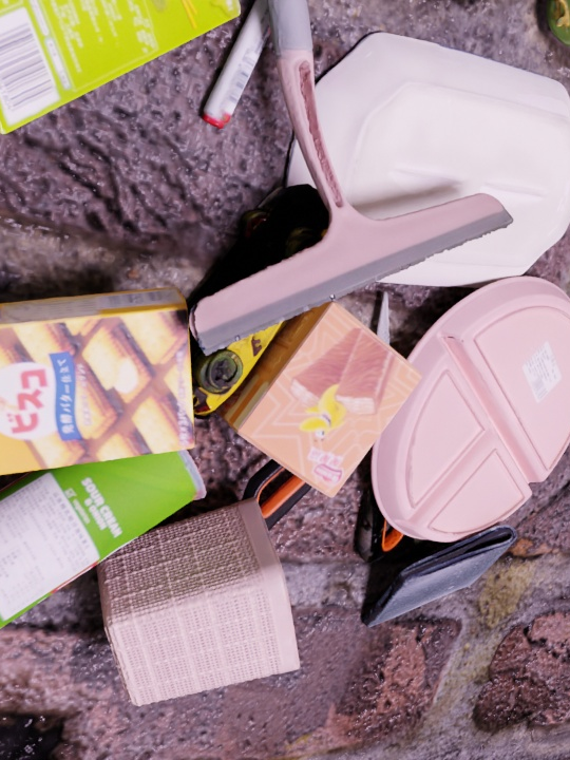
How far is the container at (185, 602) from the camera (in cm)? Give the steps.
Edges: (103, 624), (284, 581)
Physical size ≈ 12.0 cm
Size in the image = √((284 − 103)² + (624 − 581)²) = 186 px
Focal length ≈ 970 px
Distance = focal length × physical size / size in the image = 970 × 12.0 / 186 = 62.6 cm
